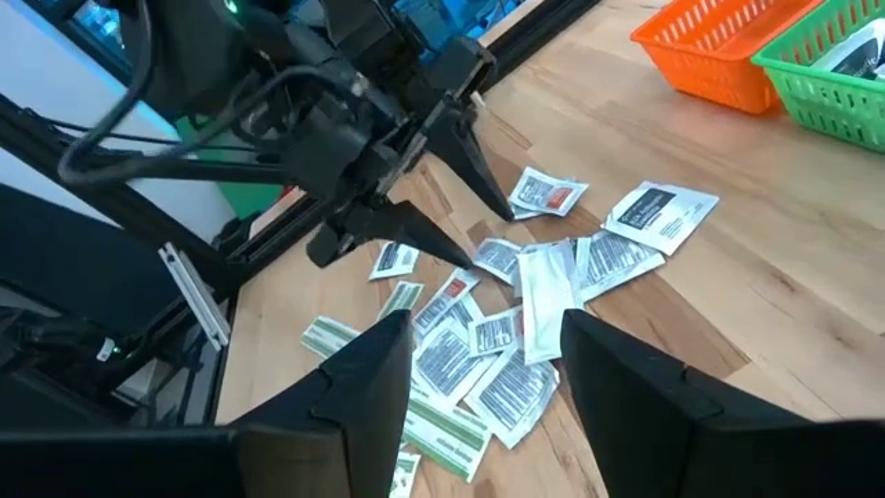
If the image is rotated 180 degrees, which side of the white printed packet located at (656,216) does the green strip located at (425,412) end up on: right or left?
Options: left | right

right

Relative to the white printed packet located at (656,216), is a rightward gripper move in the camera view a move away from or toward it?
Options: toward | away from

toward

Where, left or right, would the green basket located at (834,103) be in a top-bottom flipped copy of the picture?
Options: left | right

right

